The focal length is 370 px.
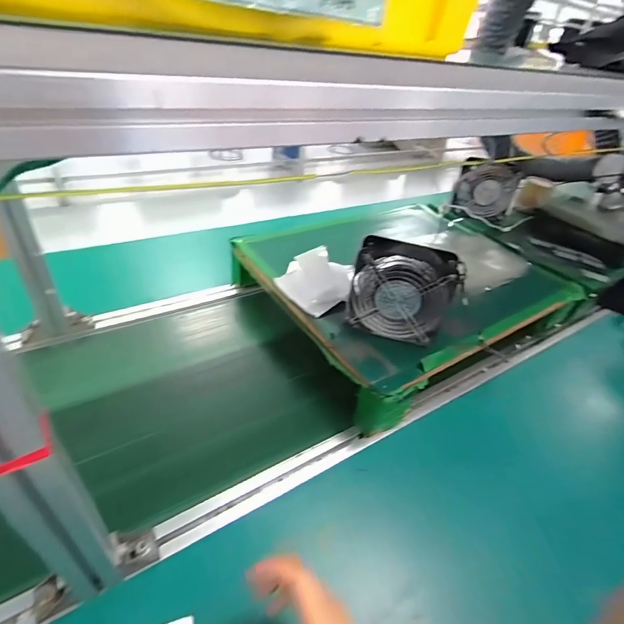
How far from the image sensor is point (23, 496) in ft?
0.86

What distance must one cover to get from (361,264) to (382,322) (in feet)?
0.35

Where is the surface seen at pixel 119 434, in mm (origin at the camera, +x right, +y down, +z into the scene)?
(-369, 234, 711)

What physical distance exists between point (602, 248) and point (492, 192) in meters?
0.31

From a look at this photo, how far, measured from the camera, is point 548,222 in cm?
106.0

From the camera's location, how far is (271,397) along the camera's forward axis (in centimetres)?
81.7

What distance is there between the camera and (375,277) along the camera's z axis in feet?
1.85

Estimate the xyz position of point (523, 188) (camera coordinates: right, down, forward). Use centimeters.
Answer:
(63.1, -36.7, 110.7)

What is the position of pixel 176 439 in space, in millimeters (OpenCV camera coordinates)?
(-279, 261, 763)

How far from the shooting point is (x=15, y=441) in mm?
234

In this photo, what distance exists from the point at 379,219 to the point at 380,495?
0.82 m

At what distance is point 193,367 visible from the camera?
2.589ft

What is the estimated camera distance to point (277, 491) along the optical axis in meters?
0.54

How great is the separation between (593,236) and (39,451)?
47.65 inches

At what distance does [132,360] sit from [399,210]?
87.9 cm

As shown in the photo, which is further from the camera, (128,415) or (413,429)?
(413,429)

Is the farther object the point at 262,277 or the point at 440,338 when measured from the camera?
the point at 262,277

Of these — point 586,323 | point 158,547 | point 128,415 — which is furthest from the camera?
point 586,323

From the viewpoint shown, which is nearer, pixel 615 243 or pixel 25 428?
pixel 25 428

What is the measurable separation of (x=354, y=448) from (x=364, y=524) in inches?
19.44

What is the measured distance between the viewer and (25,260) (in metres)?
0.59

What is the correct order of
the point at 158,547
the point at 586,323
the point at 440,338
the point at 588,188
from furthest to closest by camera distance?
the point at 588,188 > the point at 586,323 > the point at 440,338 > the point at 158,547

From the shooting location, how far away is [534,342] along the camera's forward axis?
84.4 centimetres
